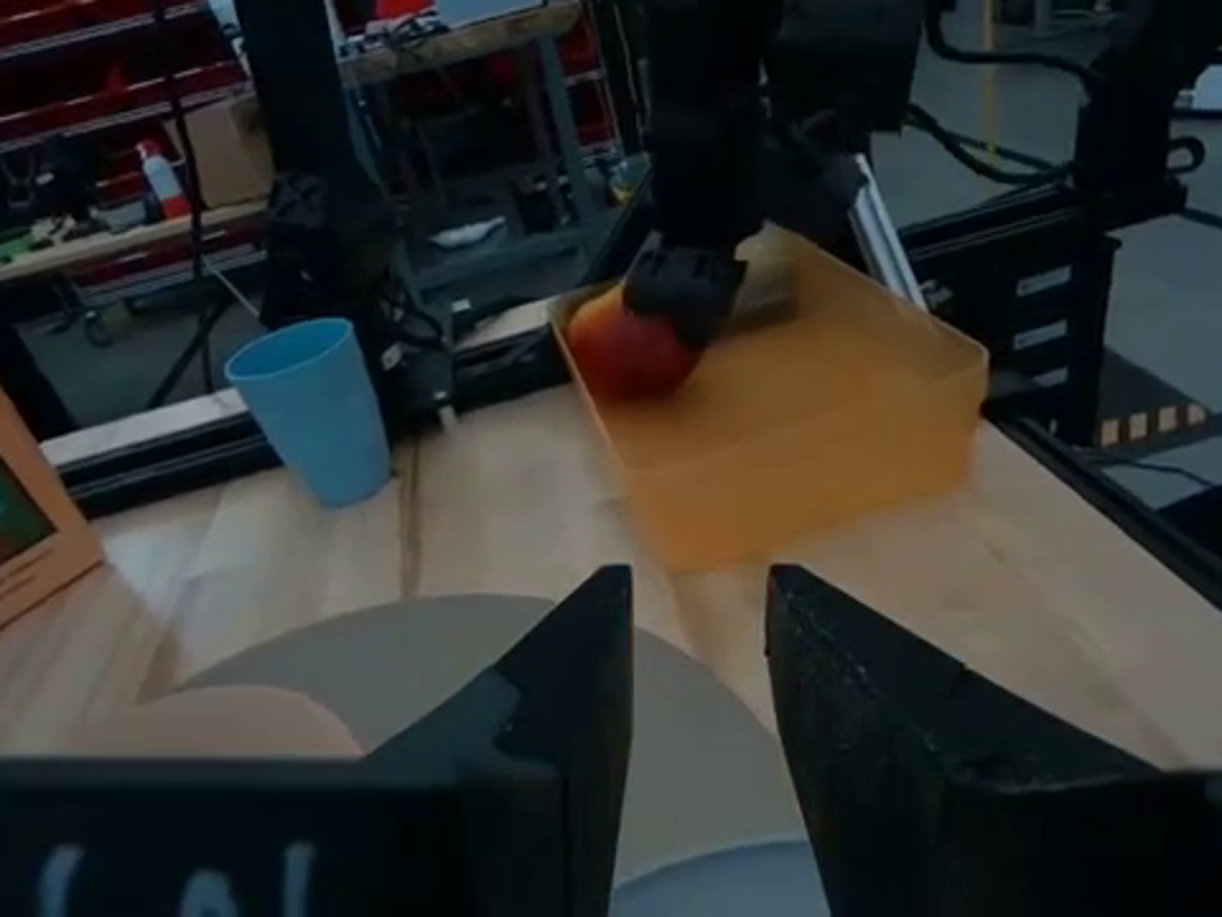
Shifting my gaze from the light-blue cup to the apple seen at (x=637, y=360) in this shot, do my eyes move right or left?
[A] right
[B] left
[A] right
If I'm looking into the lens and want the apple moved next to the light-blue cup, do I move it to my left or right?
[A] right
[B] left
[A] right
